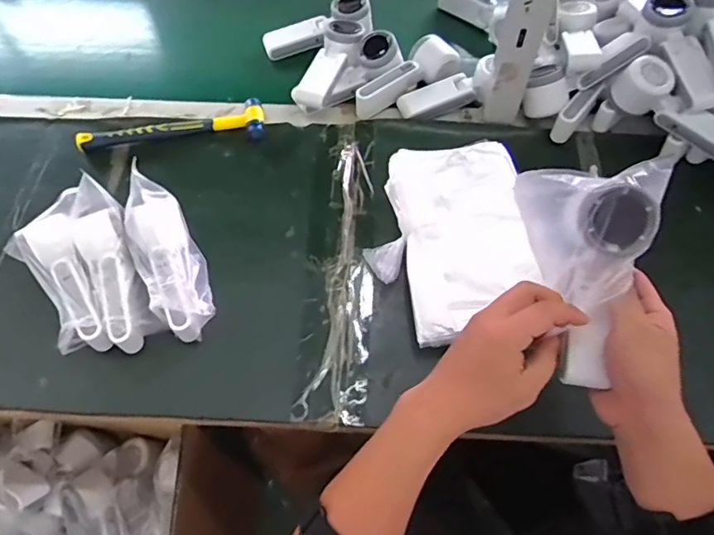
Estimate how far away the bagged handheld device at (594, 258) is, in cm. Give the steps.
Endpoints: (594, 175), (594, 388)
True size ≈ 17.6 cm
Size in pixels = 388 − 175 = 213 px
Focal length ≈ 510 px
Distance = focal length × true size ÷ size in pixels = 510 × 17.6 ÷ 213 = 42.1 cm
